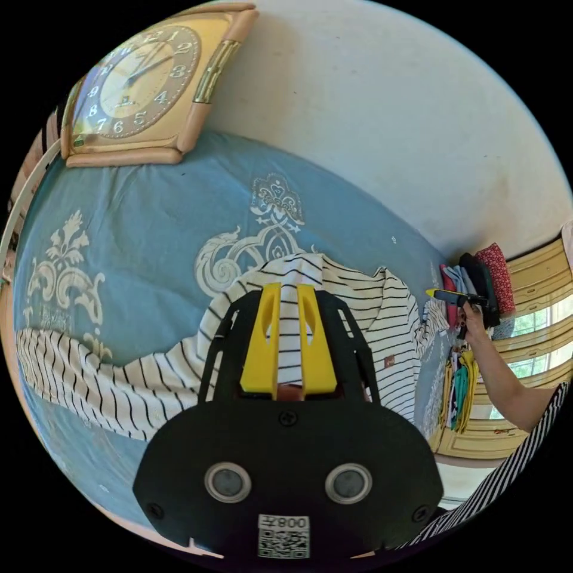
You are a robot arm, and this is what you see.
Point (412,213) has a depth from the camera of 62.1 centimeters.
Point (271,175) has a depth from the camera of 35.6 centimeters.
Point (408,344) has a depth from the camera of 44.5 centimeters.
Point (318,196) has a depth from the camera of 41.0 centimeters.
